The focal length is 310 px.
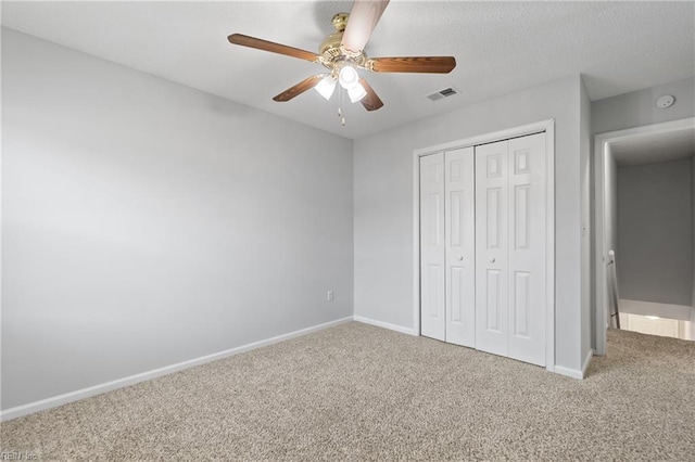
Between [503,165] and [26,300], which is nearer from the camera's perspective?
[26,300]

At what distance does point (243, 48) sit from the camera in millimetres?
2230

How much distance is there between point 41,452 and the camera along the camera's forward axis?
1.72 m

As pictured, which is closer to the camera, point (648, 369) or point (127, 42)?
point (127, 42)

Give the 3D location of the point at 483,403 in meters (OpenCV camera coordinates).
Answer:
(0.94, 1.20, 2.18)

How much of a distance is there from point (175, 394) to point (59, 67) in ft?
8.12

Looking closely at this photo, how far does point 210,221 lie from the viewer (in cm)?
296

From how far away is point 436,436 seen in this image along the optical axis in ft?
6.03

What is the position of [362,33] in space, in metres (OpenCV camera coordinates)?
(0.07, -0.99, 1.58)

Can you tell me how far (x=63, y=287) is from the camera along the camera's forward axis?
220 cm

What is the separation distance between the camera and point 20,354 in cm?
204

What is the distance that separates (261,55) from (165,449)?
2.61 m

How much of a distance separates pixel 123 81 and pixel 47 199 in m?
1.04

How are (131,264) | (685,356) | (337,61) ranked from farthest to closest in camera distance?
(685,356), (131,264), (337,61)

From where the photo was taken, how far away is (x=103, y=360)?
2.36 meters

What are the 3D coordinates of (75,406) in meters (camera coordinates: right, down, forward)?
(-1.88, 1.21, 2.18)

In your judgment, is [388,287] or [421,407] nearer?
[421,407]

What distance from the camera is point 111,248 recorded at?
2395mm

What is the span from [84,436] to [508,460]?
241 cm

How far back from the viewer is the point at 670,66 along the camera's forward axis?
96.0 inches

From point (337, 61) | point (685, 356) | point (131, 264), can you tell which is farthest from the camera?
point (685, 356)

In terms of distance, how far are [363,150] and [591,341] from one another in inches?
129

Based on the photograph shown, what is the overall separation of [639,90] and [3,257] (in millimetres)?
5096
